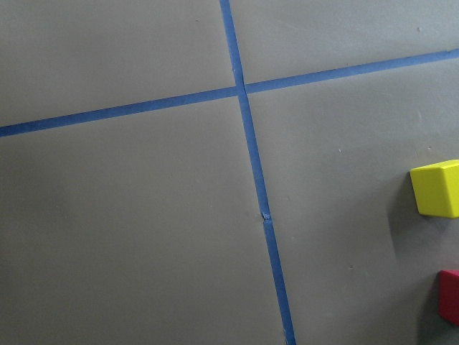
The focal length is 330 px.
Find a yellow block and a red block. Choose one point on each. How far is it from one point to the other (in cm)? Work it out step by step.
Yellow block: at (435, 181), depth ≈ 32.0 cm
Red block: at (448, 305), depth ≈ 34.3 cm
Offset in the image plane ≈ 13.2 cm
Depth offset = 34.3 - 32.0 = 2.3 cm
Straight-line distance = sqrt(offset in the image plane^2 + depth offset^2) = sqrt(13.2^2 + 2.3^2) = 13.4 cm
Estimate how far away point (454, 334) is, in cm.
35.6
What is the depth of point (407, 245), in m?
0.35
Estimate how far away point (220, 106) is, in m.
0.34
